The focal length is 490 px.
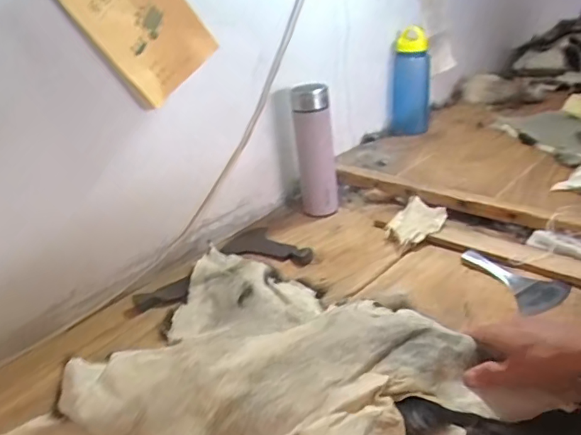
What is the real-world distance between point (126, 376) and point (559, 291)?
0.530 meters

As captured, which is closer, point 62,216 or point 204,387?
point 204,387

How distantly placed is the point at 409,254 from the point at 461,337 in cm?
26.2

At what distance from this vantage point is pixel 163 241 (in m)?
0.772

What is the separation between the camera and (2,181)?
61.6 cm

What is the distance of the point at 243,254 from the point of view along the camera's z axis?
78.0 centimetres

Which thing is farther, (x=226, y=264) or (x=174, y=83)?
(x=226, y=264)

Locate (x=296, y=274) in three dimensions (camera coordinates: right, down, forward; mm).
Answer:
(9, 83, 720)

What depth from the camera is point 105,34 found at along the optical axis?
58.4cm

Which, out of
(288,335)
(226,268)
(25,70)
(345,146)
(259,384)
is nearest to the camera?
(259,384)

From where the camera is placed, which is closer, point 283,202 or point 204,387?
point 204,387

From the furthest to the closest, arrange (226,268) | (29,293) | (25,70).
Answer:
(226,268) → (29,293) → (25,70)

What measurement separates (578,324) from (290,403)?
0.387m

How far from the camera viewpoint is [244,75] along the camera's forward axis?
0.810 metres

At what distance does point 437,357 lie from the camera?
465 millimetres

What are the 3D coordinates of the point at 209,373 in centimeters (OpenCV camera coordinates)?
(-7.3, 14.0, 44.2)

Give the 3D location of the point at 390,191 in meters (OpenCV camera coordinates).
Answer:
(0.181, -0.047, 0.891)

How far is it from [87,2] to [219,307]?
39.8 centimetres

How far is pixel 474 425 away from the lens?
41.5 cm

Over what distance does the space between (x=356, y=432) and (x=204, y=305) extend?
0.346m

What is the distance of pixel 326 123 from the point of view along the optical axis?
81.7 cm

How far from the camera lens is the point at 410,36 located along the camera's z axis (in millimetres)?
1003

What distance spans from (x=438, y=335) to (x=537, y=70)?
1329 mm
